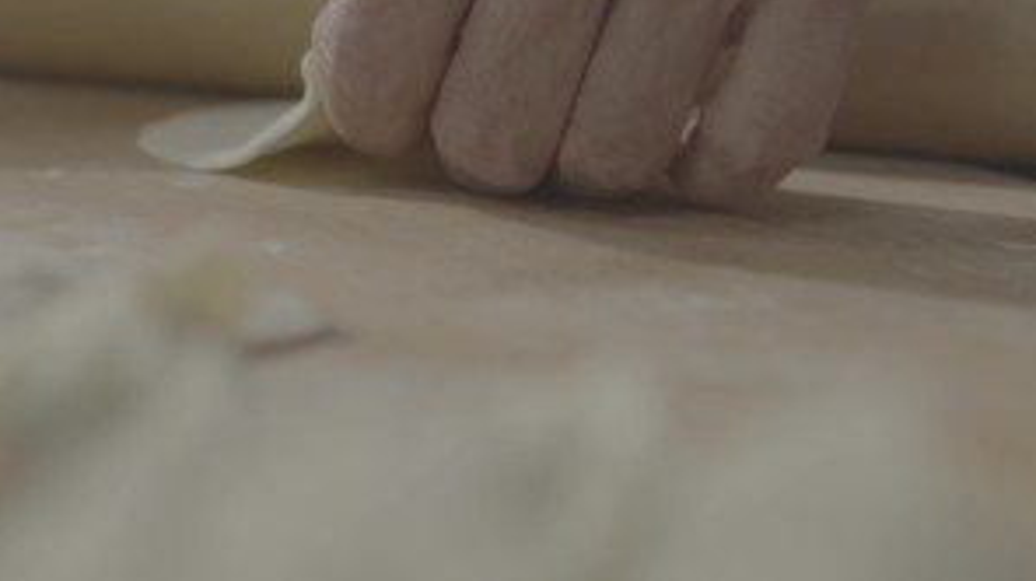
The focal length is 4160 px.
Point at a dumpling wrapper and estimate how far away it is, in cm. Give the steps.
Position in the image: (239, 131)
Edges: (141, 148), (327, 113)
Apparent size = √((327 - 141)² + (148 - 113)²) = 189 px
True size ≈ 3.2 cm
Distance from the camera = focal length · true size / apparent size = 4160 · 3.2 / 189 = 70.4 cm
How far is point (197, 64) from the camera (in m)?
0.761
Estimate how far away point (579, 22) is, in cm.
66.1
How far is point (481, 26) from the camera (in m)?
0.661
